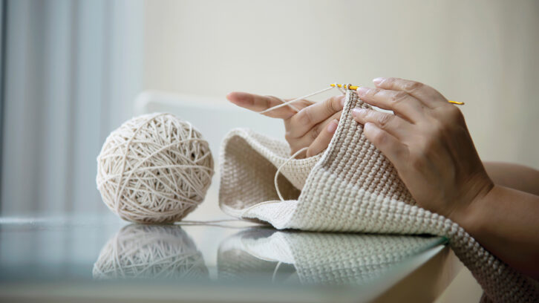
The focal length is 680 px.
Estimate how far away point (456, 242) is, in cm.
54.6
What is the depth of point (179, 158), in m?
0.675
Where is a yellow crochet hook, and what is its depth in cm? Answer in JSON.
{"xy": [358, 87], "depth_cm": 65.1}
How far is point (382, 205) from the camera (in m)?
0.549
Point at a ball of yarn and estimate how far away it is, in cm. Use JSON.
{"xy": [154, 168], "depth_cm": 65.7}
